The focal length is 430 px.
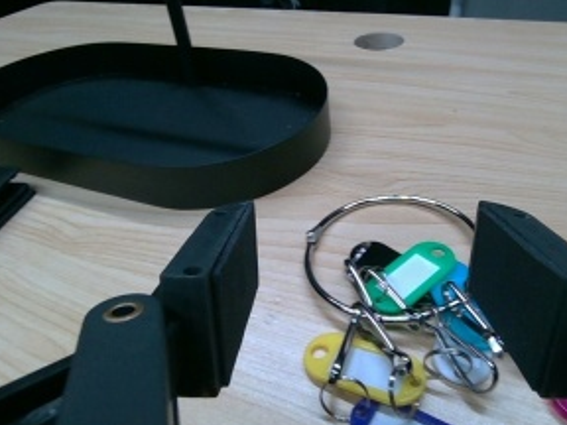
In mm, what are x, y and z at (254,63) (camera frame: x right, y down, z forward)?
(-22, -119, 347)

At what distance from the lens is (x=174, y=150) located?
30.6 centimetres

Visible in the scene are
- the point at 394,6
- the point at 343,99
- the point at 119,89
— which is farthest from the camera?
the point at 394,6

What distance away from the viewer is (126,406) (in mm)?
54

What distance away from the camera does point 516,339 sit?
8.2cm

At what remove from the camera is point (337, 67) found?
383mm

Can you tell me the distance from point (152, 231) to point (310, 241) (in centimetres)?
9.0

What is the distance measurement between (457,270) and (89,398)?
0.159 meters

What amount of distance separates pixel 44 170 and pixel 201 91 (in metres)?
0.138

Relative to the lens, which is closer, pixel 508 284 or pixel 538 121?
pixel 508 284

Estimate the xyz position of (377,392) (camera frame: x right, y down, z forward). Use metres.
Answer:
(0.033, 0.064, 0.148)

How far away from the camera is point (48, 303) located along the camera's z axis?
8.37 inches

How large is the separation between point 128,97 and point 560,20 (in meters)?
1.464

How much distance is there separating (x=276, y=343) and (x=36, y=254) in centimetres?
14.6

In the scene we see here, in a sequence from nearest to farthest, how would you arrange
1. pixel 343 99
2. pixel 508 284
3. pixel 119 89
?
pixel 508 284, pixel 343 99, pixel 119 89

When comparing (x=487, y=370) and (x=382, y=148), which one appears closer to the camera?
(x=487, y=370)

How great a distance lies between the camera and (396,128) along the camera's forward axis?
0.292 meters

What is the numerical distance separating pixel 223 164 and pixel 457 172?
13.6cm

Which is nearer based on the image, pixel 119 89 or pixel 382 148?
pixel 382 148

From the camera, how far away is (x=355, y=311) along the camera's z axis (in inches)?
6.71

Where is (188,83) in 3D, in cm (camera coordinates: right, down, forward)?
(-8.1, -11.1, 38.0)

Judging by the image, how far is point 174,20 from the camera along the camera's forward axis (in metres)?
0.342

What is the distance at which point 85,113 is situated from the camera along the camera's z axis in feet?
1.212
